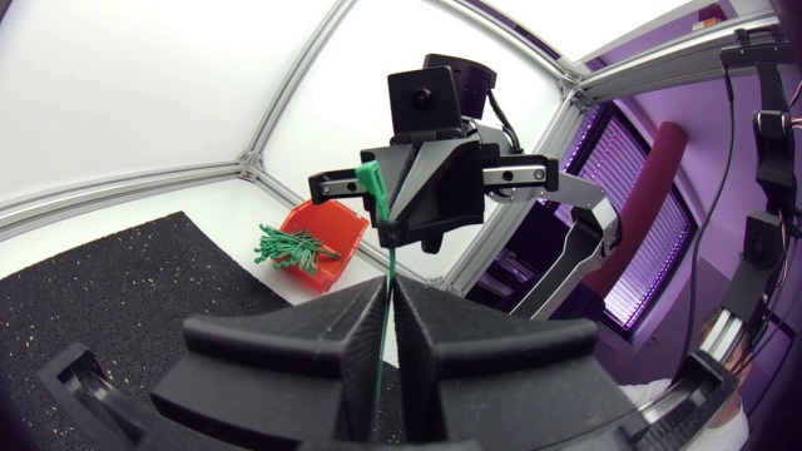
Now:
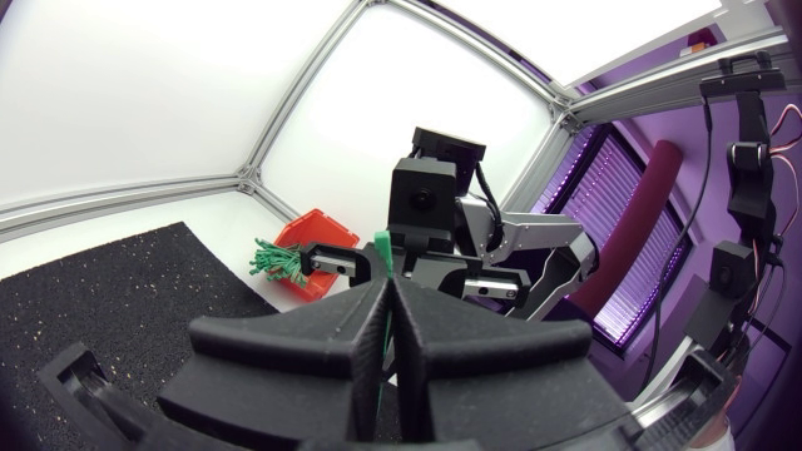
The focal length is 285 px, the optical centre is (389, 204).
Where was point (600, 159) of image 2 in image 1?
[605, 141]
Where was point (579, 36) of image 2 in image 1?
[589, 10]
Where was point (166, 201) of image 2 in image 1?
[163, 191]
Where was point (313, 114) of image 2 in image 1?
[316, 96]
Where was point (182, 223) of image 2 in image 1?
[181, 213]
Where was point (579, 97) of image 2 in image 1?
[589, 73]
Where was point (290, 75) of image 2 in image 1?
[290, 57]
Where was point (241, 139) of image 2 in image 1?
[241, 125]
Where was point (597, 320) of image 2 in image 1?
[605, 302]
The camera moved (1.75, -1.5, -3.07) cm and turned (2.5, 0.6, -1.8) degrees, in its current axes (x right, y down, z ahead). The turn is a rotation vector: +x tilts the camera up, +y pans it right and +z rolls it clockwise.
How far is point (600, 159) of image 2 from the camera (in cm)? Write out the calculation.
Same point in image 1: (605, 141)
Lens distortion: too large to triangulate
Estimated depth ≈ 219.8 cm
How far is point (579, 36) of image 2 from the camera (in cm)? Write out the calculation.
Same point in image 1: (589, 10)
Lens distortion: too large to triangulate
Estimated depth ≈ 41.6 cm
